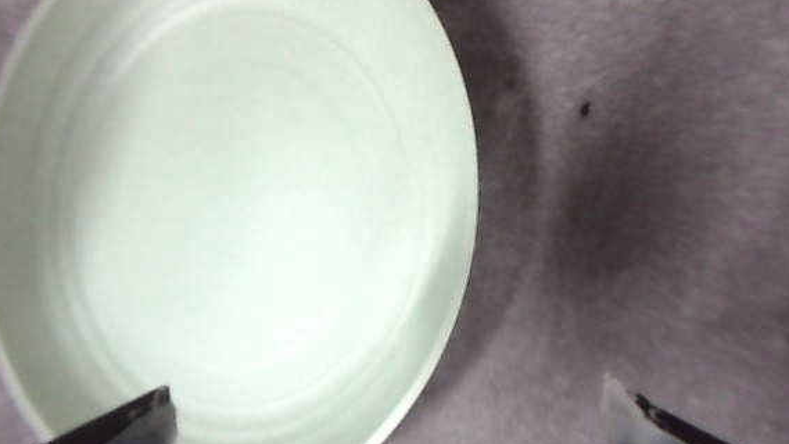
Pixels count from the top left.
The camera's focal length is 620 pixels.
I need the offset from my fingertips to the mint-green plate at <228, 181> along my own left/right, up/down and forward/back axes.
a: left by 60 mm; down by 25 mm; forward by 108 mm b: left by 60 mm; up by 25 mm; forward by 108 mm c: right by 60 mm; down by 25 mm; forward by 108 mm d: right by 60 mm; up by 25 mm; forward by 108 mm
b
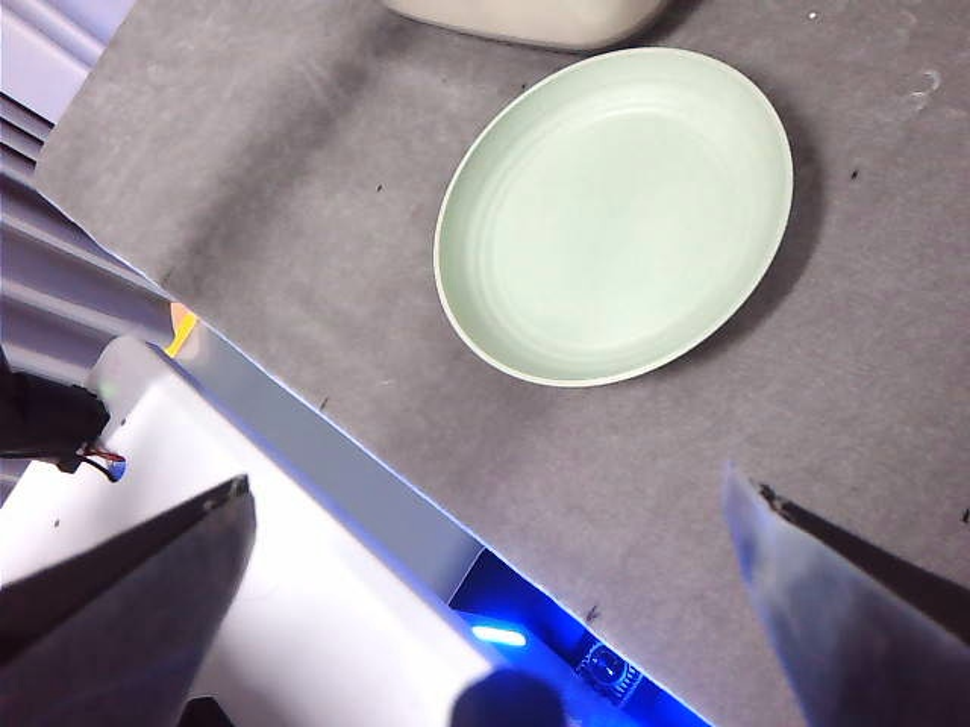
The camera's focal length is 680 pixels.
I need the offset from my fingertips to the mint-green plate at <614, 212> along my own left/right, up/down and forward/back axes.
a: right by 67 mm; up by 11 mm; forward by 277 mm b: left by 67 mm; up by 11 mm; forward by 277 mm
a
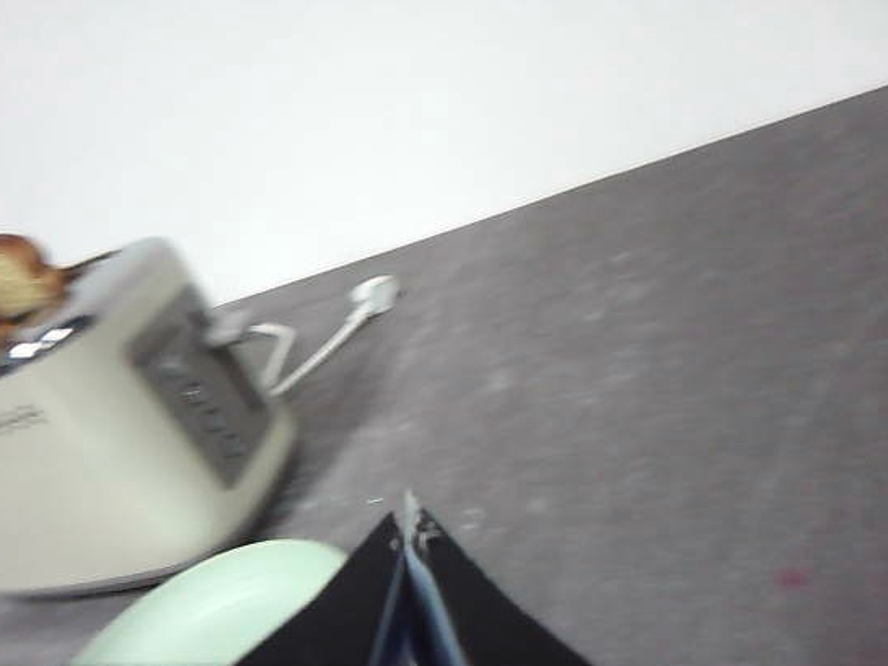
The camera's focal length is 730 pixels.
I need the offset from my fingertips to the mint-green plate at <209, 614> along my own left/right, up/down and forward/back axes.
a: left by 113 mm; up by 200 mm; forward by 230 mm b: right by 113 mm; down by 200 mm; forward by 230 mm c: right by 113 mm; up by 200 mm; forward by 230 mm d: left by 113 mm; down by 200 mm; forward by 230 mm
d
